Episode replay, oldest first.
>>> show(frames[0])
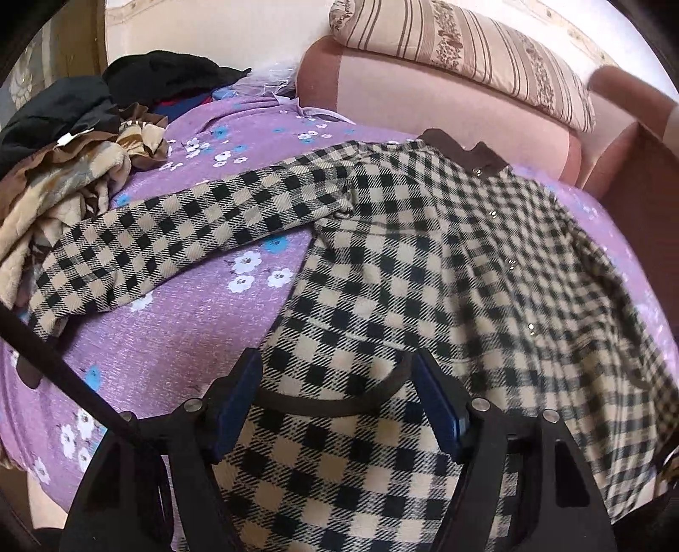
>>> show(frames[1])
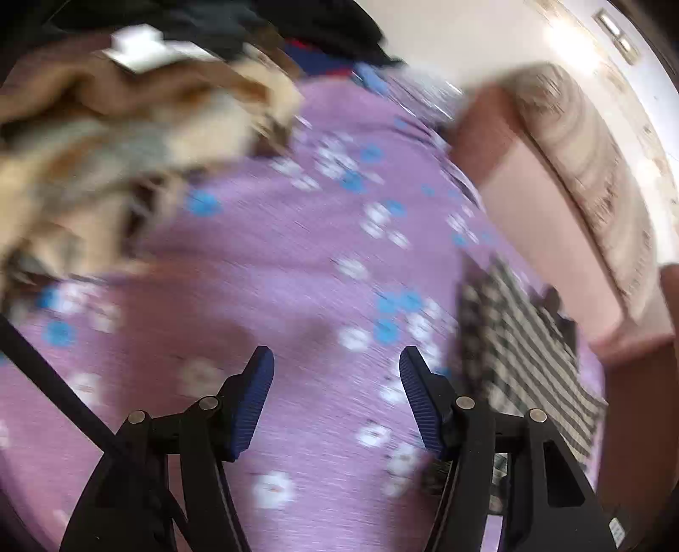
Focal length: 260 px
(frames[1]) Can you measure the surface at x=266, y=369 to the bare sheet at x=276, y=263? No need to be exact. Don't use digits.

Four inches.

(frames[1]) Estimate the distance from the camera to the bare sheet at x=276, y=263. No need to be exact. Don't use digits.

Seven inches.

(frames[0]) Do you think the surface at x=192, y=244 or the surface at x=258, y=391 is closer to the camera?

The surface at x=258, y=391.

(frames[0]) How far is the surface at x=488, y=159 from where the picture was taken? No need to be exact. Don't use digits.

Fourteen inches.

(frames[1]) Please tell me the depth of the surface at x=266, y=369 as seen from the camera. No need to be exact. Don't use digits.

Four inches.

